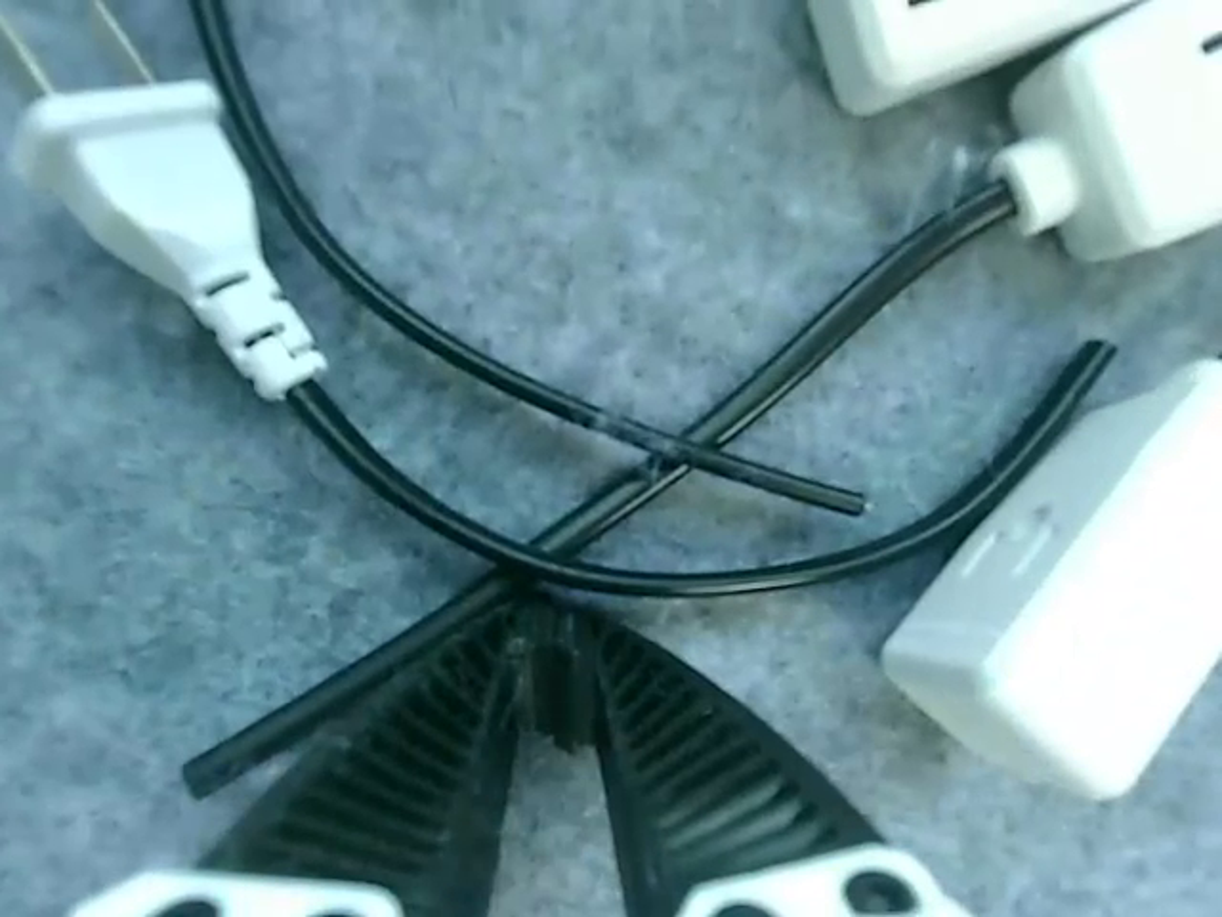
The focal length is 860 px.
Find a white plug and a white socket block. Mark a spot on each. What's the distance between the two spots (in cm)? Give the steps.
White plug: pixel (142, 163), depth ≈ 9.9 cm
White socket block: pixel (1062, 640), depth ≈ 8.9 cm
Gap in the image plane ≈ 11.3 cm
Depth gap = 9.9 - 8.9 = 1.0 cm
Straight-line distance = sqrt(gap in the image plane^2 + depth gap^2) = sqrt(11.3^2 + 1.0^2) = 11.3 cm
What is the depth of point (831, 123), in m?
0.119
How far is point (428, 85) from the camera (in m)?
0.116
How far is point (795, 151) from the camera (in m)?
0.119
